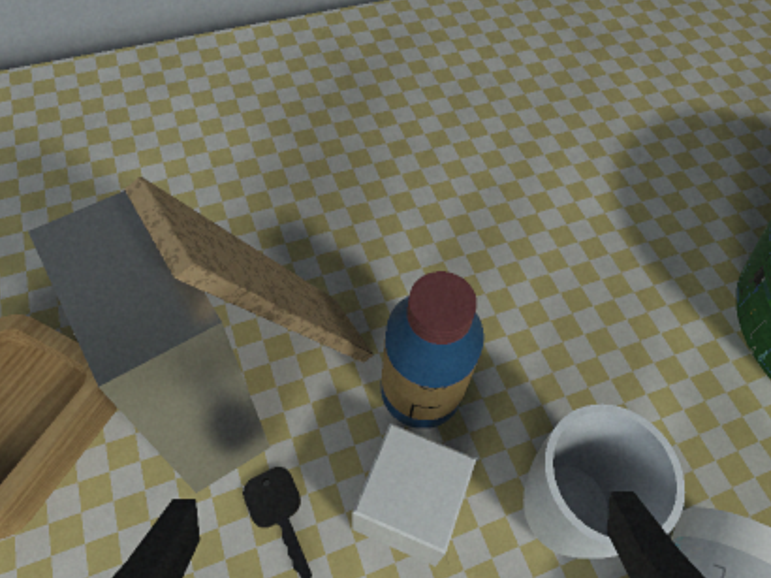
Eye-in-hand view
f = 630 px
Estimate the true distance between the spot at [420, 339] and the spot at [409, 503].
8 centimeters
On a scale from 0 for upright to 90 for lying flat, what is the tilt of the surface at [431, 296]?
90 deg
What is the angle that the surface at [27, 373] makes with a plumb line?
90 deg
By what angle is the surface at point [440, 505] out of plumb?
90 deg
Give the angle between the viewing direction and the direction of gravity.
30 deg
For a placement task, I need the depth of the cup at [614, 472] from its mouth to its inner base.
7 centimeters
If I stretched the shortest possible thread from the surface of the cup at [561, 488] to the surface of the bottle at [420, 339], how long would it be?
5 centimeters
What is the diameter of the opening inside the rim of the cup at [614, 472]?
5 centimeters
